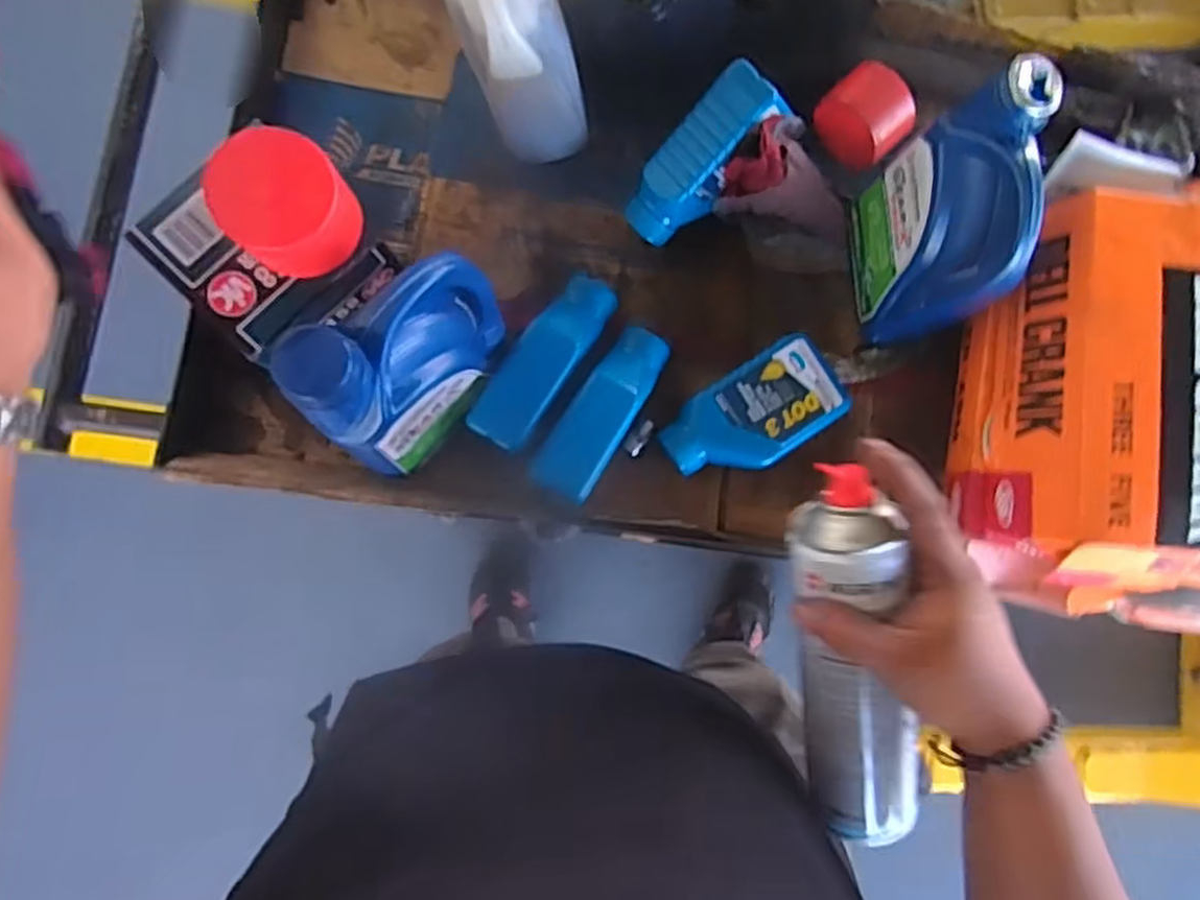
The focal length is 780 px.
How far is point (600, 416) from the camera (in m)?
0.551
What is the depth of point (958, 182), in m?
0.515
